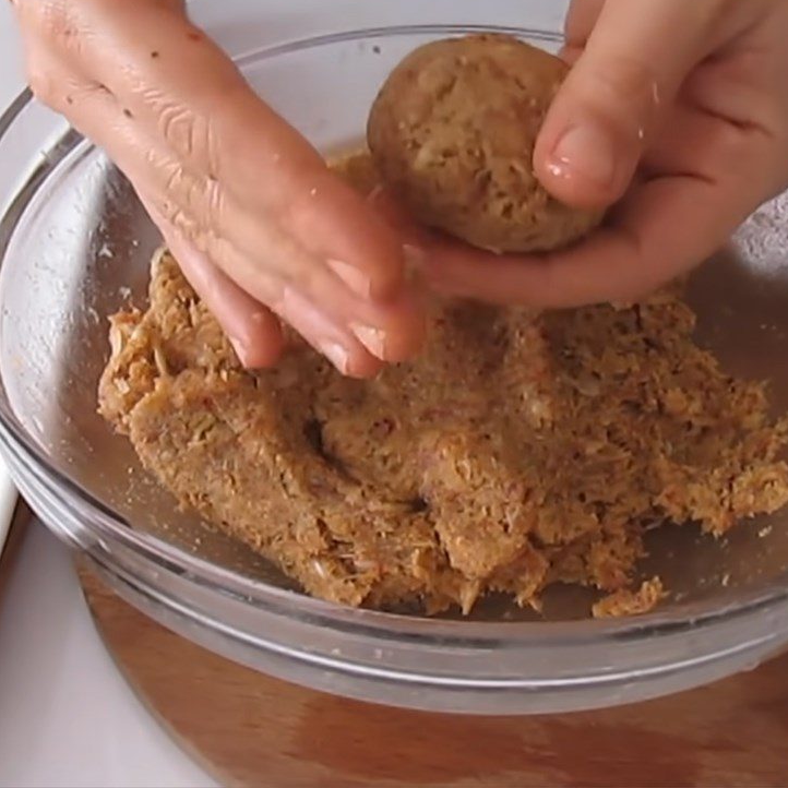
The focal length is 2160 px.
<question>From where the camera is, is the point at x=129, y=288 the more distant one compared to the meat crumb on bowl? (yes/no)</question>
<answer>Yes.</answer>
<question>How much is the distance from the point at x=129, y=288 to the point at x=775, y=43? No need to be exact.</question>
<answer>~22 centimeters.</answer>
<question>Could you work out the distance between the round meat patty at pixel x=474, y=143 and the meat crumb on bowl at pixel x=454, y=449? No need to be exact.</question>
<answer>~9 centimeters.</answer>
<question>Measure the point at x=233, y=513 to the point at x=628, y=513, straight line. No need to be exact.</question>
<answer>~11 centimeters.</answer>
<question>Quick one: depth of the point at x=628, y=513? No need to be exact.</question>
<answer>~61 centimeters.</answer>
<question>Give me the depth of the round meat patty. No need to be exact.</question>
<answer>~54 centimeters.</answer>
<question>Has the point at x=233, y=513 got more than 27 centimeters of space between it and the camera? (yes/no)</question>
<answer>Yes.</answer>
